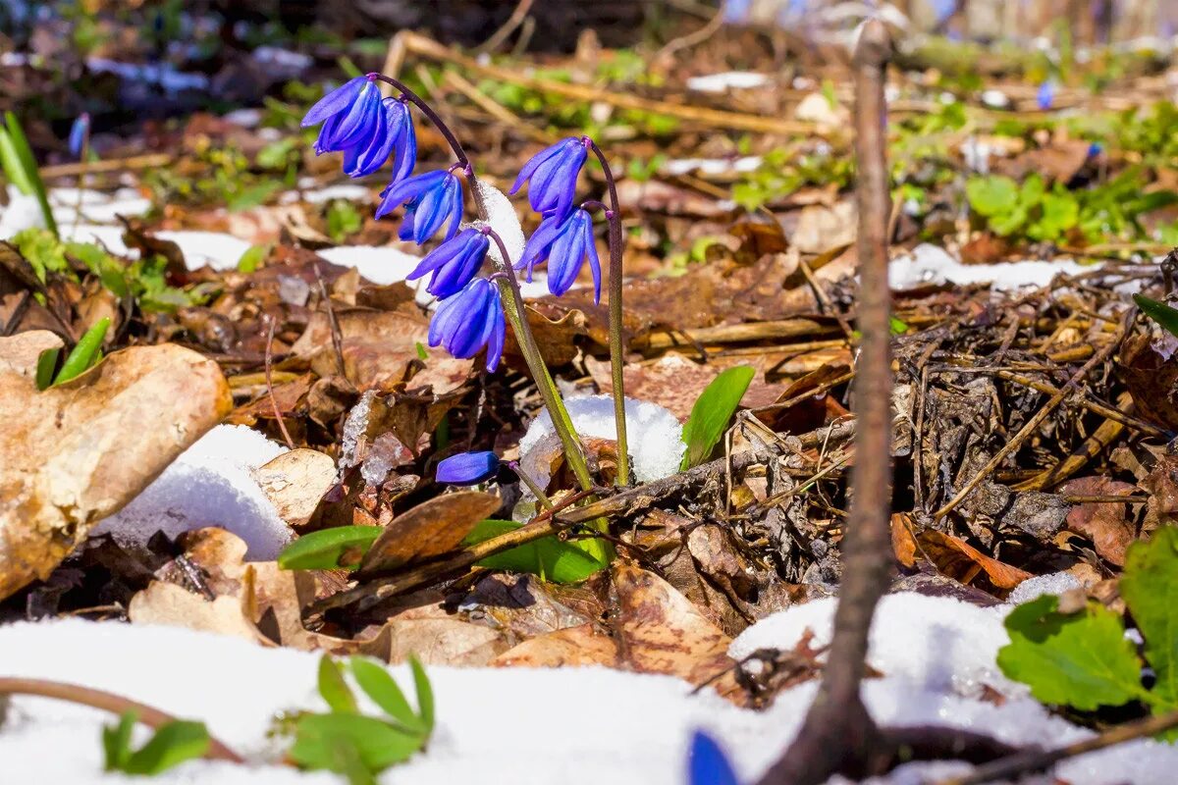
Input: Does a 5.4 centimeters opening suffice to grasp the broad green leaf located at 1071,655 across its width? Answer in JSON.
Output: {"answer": true}
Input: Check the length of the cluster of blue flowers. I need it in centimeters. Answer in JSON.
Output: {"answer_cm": 11}
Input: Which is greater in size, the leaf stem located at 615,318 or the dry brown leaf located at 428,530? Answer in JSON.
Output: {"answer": "leaf stem"}
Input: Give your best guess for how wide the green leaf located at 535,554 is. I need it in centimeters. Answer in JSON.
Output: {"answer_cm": 1}
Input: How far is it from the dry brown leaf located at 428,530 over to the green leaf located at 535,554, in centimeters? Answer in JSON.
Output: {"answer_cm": 5}
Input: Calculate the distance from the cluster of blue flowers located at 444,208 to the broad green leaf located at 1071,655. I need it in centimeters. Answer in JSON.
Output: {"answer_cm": 23}
